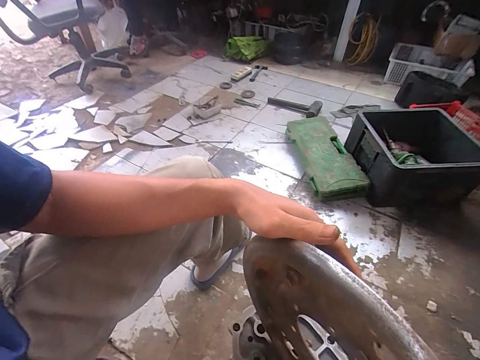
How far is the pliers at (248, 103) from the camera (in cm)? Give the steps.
Opposite edges: (234, 100), (259, 106)
True size across the line of sight ≈ 15.8 cm
Apparent size = √((259 − 234)² + (106 − 100)²) = 26 px
Focal length ≈ 240 px
Distance = focal length × true size ÷ apparent size = 240 × 15.8 ÷ 26 = 145.8 cm
